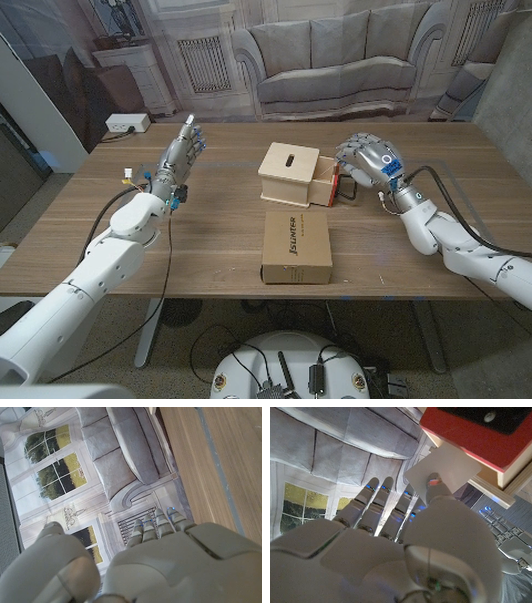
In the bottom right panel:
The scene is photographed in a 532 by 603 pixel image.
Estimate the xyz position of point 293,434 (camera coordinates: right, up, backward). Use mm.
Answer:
(-348, 214, -409)

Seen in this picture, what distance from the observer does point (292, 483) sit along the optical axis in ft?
1.565

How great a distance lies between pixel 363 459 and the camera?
50.1 centimetres

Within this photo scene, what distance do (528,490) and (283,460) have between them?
92.7cm

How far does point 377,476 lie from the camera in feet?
1.930

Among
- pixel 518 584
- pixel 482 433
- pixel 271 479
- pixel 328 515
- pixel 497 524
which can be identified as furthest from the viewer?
pixel 518 584

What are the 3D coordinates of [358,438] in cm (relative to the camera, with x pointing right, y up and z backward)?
(-15.6, 22.4, -45.5)

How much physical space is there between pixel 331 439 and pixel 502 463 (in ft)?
1.638

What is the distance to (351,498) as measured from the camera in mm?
581

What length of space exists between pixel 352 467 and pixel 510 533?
0.585m

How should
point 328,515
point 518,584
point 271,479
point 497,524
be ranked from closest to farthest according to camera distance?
1. point 497,524
2. point 271,479
3. point 328,515
4. point 518,584

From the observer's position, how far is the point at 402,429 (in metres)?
0.517

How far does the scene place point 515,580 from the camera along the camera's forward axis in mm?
1080

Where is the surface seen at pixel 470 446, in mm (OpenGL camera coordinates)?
(69, 54, -121)

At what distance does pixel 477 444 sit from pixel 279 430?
0.552 m

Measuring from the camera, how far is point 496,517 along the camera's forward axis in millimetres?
396

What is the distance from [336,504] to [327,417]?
12.11 inches

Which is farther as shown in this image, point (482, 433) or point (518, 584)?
point (518, 584)

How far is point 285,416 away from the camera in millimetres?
381

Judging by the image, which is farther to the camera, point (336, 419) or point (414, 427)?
point (414, 427)

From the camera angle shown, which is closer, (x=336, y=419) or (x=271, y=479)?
(x=336, y=419)

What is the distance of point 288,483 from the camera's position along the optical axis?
47.5cm

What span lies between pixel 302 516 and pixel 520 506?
2164 millimetres
